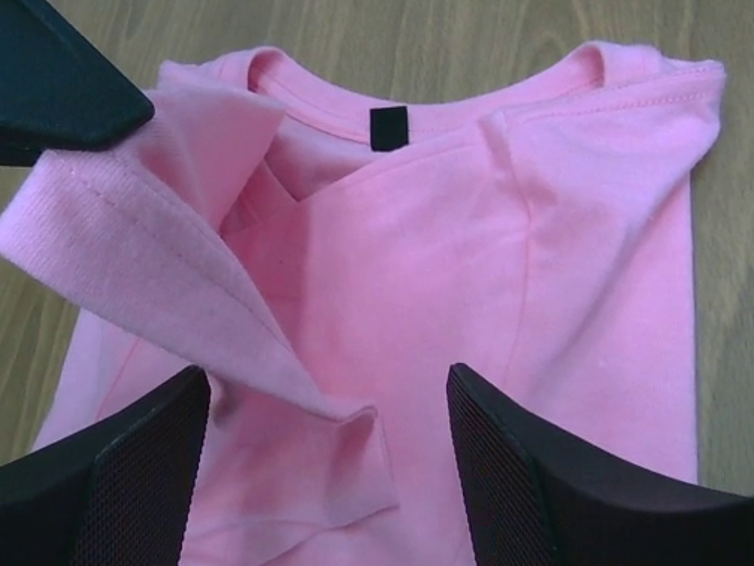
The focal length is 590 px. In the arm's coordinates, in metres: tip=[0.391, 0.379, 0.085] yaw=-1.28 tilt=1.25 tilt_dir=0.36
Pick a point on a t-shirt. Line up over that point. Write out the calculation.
T-shirt: at (242, 242)
Spot straight below the gripper: (365, 417)
Offset right in the image: about -0.051 m
Offset up in the image: about 0.074 m
Image right, in the arm's axes = (cos(yaw), sin(yaw)) = (cos(-1.28), sin(-1.28)) = (0.287, -0.958)
Image up, in the arm's axes = (-sin(yaw), cos(yaw)) = (0.958, 0.287)
Move = offset right * image right + offset up * image up = -0.051 * (0.287, -0.958) + 0.074 * (0.958, 0.287) = (0.056, 0.070) m
Goal = tip + move = (0.391, 0.379) + (0.056, 0.070) = (0.447, 0.449) m
Distance to move = sqrt(0.056^2 + 0.070^2) = 0.090 m
Already lined up (within 0.02 m)? 0.090 >= 0.02, so no
